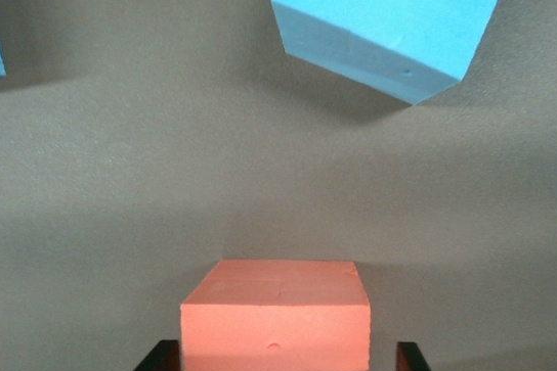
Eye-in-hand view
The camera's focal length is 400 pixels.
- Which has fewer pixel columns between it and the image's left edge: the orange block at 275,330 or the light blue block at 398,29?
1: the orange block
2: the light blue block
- 1
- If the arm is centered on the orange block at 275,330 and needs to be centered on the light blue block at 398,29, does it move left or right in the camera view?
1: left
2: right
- 2
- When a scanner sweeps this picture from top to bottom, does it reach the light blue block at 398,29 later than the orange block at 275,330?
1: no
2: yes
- 1
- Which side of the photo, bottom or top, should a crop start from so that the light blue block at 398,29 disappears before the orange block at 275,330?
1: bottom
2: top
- 2
